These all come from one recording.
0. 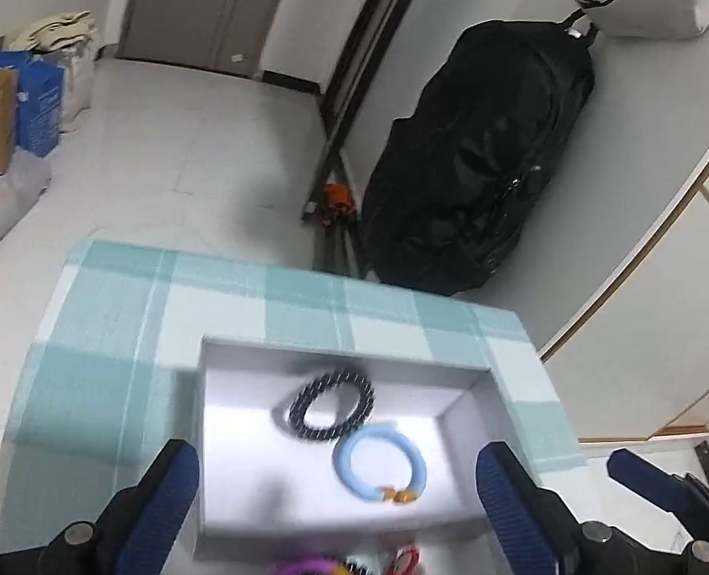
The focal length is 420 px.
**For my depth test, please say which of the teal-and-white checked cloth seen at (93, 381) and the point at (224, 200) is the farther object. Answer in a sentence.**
The point at (224, 200) is further away.

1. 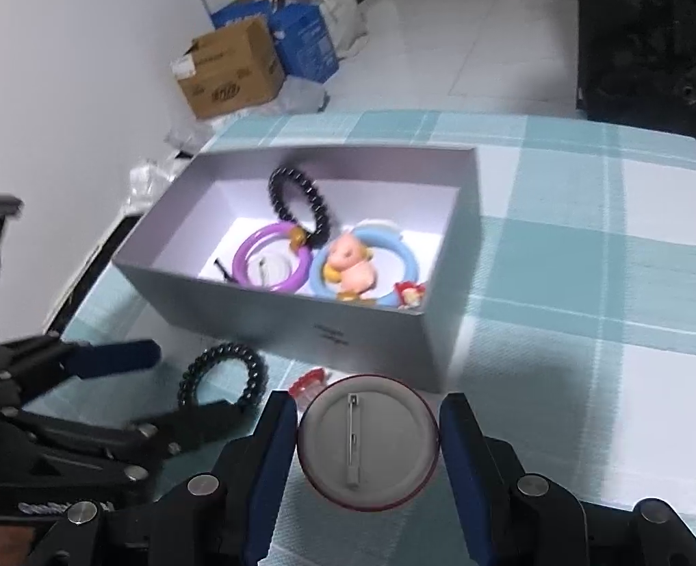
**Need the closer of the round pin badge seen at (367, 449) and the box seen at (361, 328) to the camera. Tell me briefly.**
the round pin badge

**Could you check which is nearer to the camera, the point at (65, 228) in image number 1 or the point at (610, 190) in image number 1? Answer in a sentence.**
It looks like the point at (610, 190) in image number 1 is nearer.

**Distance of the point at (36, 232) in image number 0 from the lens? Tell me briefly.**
Somewhere near 790 mm.

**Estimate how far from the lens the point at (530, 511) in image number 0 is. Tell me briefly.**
Somewhere near 75 mm.

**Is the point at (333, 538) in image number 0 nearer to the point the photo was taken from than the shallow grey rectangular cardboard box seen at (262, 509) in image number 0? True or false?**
True.

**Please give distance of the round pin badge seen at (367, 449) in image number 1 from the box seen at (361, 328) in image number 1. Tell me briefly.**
About 56 mm apart.

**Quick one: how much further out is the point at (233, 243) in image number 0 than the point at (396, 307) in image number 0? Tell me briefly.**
Close to 659 mm.

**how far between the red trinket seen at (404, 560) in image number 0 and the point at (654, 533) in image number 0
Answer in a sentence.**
It comes to 1262 mm.

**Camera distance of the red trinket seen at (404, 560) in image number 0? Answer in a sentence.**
It's roughly 189 mm from the lens.

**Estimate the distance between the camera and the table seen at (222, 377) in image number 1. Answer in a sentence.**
I'd estimate 220 mm.

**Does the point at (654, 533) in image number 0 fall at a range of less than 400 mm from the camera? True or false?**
False.

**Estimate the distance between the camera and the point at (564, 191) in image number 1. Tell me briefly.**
234 mm or so.

